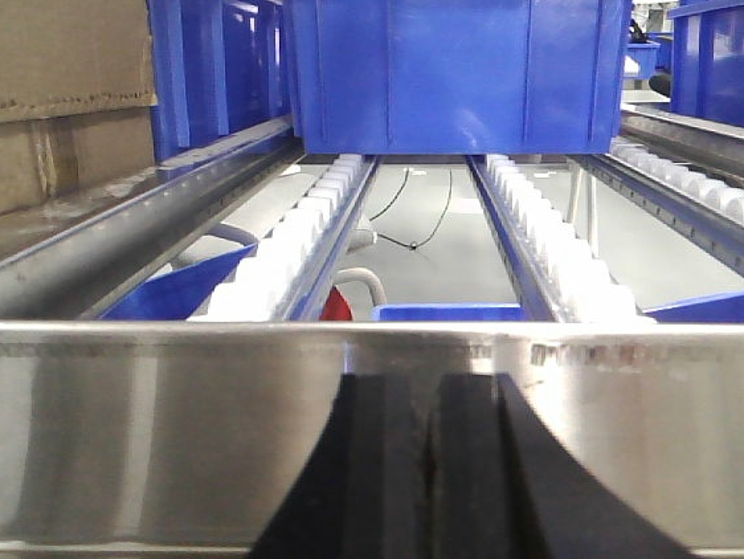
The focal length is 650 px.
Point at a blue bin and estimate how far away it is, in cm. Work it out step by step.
Location: (415, 60)
Edges: (289, 62), (620, 60)
Size in the image = √((620 − 289)² + (62 − 60)²) = 331 px
Physical size ≈ 33.3 cm
Distance from the camera = focal length × physical size ÷ size in the image = 650 × 33.3 ÷ 331 = 65.4 cm
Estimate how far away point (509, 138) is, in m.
0.680
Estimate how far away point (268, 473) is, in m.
0.185
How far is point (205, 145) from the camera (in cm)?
62.3
